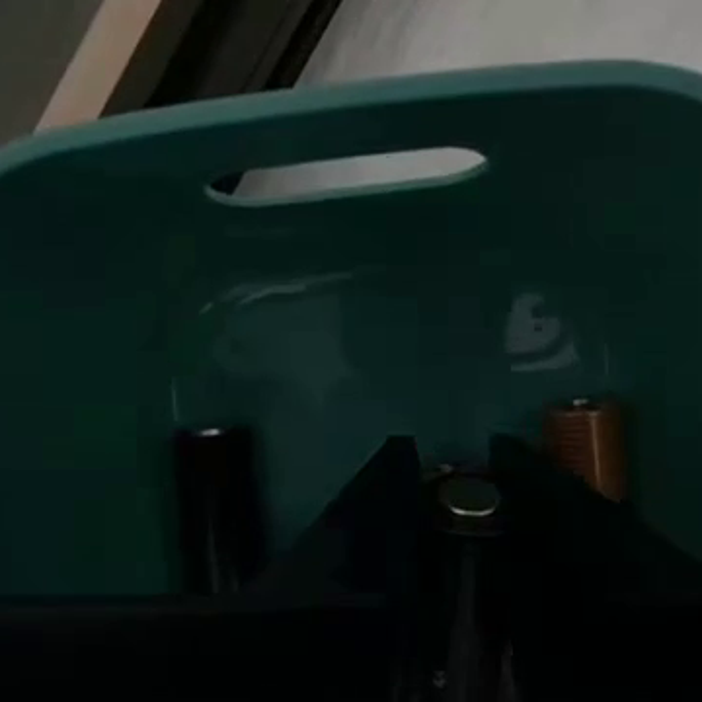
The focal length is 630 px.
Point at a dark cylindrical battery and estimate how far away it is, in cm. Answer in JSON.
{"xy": [219, 498], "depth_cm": 10.9}
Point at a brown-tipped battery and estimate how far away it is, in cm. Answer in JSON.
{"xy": [584, 422], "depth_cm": 10.5}
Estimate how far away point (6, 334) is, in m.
0.082
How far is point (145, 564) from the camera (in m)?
0.108
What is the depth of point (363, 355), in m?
0.114
